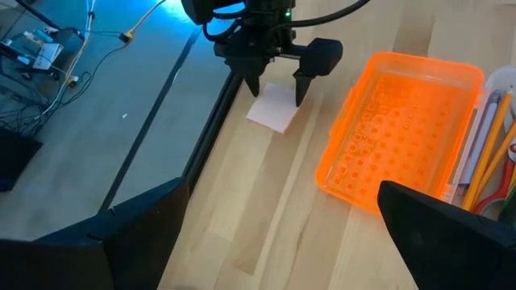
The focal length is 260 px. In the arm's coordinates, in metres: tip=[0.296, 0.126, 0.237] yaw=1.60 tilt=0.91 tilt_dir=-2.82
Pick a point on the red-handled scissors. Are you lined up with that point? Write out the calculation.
Red-handled scissors: pixel (497, 197)
Going straight down, the gripper lands at: (340, 257)
Gap right in the picture ≈ 0.170 m
Gap up in the picture ≈ 0.049 m
Picture right, in the arm's axes = (cos(yaw), sin(yaw)) = (cos(1.60), sin(1.60)) = (-0.029, 1.000)
Picture up, in the arm's axes = (-sin(yaw), cos(yaw)) = (-1.000, -0.029)
Move = gap right × picture right + gap up × picture up = 0.170 × (-0.029, 1.000) + 0.049 × (-1.000, -0.029) = (-0.054, 0.169) m
Target = tip + move = (0.296, 0.126) + (-0.054, 0.169) = (0.242, 0.295) m
Distance to move = √((-0.054)² + 0.169²) = 0.177 m
Lined up (within 0.02 m)? 0.177 ≥ 0.02, so no
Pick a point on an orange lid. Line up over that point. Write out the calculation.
Orange lid: pixel (400, 128)
Going straight down, the gripper lands at: (340, 257)
Gap right in the picture ≈ 0.102 m
Gap up in the picture ≈ 0.153 m
Picture right, in the arm's axes = (cos(yaw), sin(yaw)) = (cos(1.60), sin(1.60)) = (-0.029, 1.000)
Picture up, in the arm's axes = (-sin(yaw), cos(yaw)) = (-1.000, -0.029)
Move = gap right × picture right + gap up × picture up = 0.102 × (-0.029, 1.000) + 0.153 × (-1.000, -0.029) = (-0.156, 0.098) m
Target = tip + move = (0.296, 0.126) + (-0.156, 0.098) = (0.140, 0.224) m
Distance to move = √((-0.156)² + 0.098²) = 0.184 m
Lined up already (within 0.02 m)? 0.184 ≥ 0.02, so no
